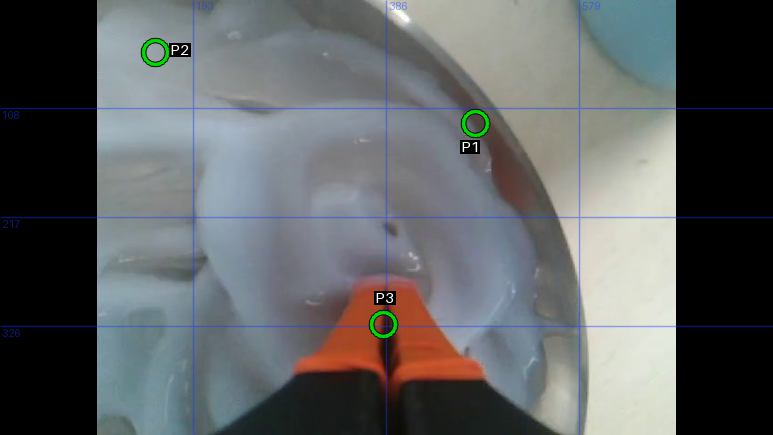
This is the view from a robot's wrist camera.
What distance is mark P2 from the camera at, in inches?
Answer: 3.9 in
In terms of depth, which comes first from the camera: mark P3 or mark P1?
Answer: mark P3
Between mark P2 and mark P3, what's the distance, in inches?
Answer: 3.1 in
